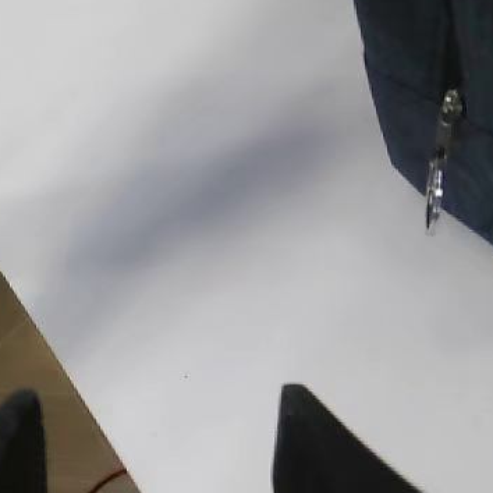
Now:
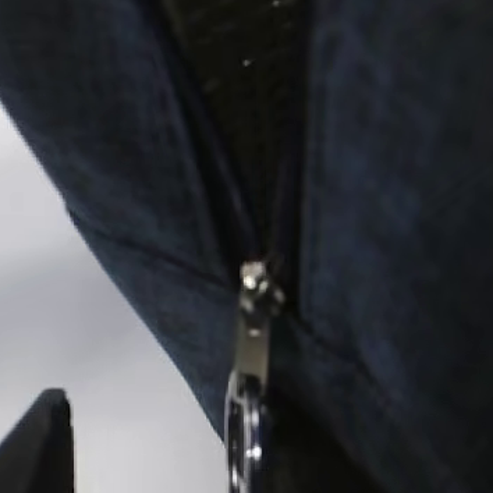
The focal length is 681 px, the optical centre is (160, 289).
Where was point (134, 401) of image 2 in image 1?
[339, 212]
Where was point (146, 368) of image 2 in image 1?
[341, 192]
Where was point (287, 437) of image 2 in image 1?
on the gripper
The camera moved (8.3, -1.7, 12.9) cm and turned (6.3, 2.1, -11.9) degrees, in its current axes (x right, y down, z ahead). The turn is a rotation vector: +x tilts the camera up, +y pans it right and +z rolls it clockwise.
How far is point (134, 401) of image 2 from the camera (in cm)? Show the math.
In image 1: (339, 212)
Lens distortion: small
Corrected for the turn = (339, 212) rotated by (-6.3, -2.1, 11.9) degrees = (316, 322)
Parallax in x = 316 − 134 = 182 px
Pixels from centre = 316 − 160 = 156 px
Depth = (focal length × move right − pixels from centre × move ahead) / parallax = (681 × 8.3 − 156 × 12.9) / 182 = (5652.3 − 2012.4) / 182 = 3639.9 / 182 = 20.0 cm
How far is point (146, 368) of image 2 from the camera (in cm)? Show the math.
In image 1: (341, 192)
Lens distortion: small
Corrected for the turn = (341, 192) rotated by (-6.3, -2.1, 11.9) degrees = (322, 304)
Parallax in x = 322 − 146 = 176 px
Pixels from centre = 322 − 160 = 162 px
Depth = (focal length × move right − pixels from centre × move ahead) / parallax = (681 × 8.3 − 162 × 12.9) / 176 = (5652.3 − 2089.8) / 176 = 3562.5 / 176 = 20.2 cm
